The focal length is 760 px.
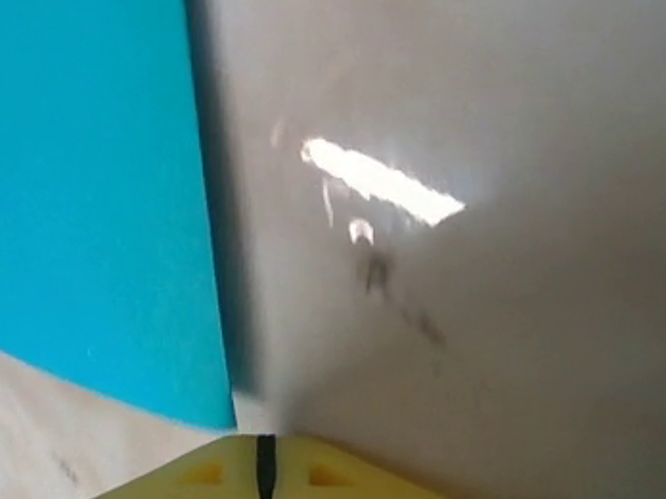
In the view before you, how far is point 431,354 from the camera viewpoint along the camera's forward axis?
0.257ft

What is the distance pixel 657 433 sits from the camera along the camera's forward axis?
2.67 inches

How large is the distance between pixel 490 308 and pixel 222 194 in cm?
3.3

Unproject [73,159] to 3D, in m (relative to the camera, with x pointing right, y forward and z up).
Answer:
(-0.035, 0.099, 0.012)

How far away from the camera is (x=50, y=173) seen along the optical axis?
0.104 meters

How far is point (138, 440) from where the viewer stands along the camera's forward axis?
0.382ft

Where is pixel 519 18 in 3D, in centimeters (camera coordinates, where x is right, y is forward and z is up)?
(1.5, 6.1, 1.9)

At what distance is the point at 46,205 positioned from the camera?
0.107m

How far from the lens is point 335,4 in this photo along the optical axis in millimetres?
69

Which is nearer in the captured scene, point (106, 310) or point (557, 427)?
point (557, 427)

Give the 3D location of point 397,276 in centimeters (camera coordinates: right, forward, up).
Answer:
(0.6, 7.7, -0.3)

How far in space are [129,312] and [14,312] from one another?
0.106ft

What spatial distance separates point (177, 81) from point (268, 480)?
0.045 meters

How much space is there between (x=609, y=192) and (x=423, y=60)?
0.019 m

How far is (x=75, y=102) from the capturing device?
95mm

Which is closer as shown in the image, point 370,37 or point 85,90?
point 370,37

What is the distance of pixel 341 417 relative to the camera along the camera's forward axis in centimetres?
8.9

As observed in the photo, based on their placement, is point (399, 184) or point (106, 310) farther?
point (106, 310)

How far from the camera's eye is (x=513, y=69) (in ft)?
0.205

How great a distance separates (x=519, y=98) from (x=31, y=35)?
0.066 m
